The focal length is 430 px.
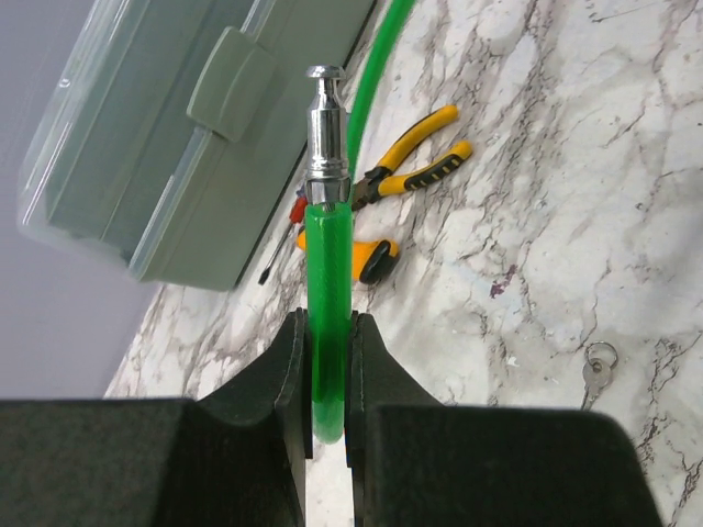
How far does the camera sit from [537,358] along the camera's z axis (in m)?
0.248

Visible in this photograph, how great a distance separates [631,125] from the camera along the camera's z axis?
0.250m

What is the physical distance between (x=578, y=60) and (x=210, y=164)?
1.047ft

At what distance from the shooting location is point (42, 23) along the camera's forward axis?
0.476m

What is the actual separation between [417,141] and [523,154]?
3.74 inches

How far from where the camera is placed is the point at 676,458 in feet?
0.636

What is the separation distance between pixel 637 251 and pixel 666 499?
0.119m

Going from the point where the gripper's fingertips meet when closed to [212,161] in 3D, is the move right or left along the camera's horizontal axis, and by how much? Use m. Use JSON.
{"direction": "left", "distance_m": 0.131}

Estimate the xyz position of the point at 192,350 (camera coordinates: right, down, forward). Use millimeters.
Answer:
(-201, 102, 532)

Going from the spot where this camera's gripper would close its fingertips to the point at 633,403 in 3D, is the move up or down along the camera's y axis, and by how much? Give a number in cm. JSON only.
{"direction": "down", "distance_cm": 4.8}

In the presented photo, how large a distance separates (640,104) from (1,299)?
72.5 cm

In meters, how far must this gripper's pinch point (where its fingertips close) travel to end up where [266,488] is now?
0.087

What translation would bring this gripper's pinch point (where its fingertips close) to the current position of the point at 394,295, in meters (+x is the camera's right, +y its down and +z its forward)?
(0.038, 0.002, 0.186)

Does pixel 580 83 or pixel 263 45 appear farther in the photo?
pixel 263 45

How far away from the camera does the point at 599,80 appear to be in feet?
0.893

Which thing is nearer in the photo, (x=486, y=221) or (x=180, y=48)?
(x=486, y=221)

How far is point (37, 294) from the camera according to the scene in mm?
589

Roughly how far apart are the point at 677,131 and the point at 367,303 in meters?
0.230

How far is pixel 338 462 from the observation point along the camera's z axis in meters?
0.324

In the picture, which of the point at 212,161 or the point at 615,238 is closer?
the point at 615,238

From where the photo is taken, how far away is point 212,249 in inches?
18.01

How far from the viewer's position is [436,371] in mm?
291

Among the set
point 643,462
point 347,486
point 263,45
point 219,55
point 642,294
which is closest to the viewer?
point 643,462

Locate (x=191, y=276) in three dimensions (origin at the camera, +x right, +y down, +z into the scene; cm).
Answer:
(-17.3, 0.8, 45.5)

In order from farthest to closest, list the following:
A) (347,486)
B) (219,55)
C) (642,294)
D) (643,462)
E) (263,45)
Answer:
(263,45) > (219,55) > (347,486) > (642,294) > (643,462)

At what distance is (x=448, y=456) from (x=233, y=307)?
1.595 feet

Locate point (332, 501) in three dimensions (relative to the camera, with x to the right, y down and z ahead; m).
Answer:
(-0.017, 0.172, 0.317)
